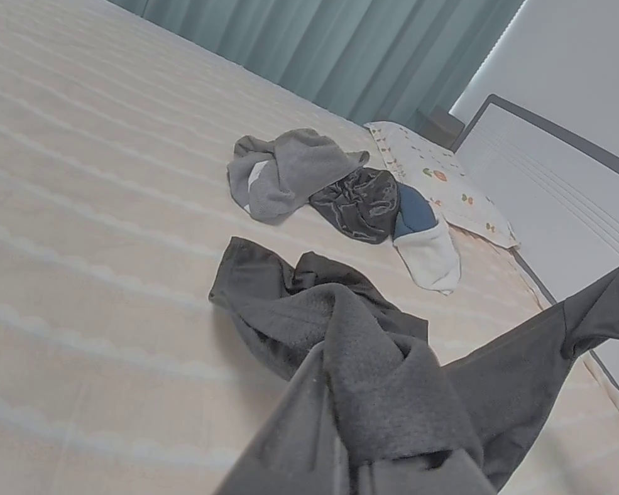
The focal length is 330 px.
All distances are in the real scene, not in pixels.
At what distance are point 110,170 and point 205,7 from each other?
1.356m

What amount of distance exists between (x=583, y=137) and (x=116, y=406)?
4.062ft

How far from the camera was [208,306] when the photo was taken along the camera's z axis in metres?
0.343

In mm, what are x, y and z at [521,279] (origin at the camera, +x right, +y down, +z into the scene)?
(593, 114, 822)

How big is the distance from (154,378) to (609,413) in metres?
0.790

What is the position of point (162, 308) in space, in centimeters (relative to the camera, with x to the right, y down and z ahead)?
(-14.3, 6.3, 31.3)

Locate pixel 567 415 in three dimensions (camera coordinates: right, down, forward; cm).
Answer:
(41.9, 31.2, 43.6)

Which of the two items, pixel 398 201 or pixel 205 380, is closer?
pixel 205 380

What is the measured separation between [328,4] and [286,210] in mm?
1312

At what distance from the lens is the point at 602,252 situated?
650mm

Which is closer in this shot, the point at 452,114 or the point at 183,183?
the point at 183,183

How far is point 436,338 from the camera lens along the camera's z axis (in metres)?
0.476

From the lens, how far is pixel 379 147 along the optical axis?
114.9 cm

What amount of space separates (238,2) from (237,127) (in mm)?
1033

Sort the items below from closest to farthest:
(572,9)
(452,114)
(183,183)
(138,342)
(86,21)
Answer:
(138,342) < (183,183) < (86,21) < (572,9) < (452,114)

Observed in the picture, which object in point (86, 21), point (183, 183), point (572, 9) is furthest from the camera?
point (572, 9)

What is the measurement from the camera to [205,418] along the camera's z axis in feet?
0.853

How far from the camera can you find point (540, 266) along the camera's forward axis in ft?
2.717

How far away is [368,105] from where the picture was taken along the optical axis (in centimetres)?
162.1

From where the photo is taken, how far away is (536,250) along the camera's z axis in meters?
0.856

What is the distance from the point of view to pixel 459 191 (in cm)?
88.3

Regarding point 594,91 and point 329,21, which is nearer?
point 594,91

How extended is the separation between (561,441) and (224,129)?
830mm
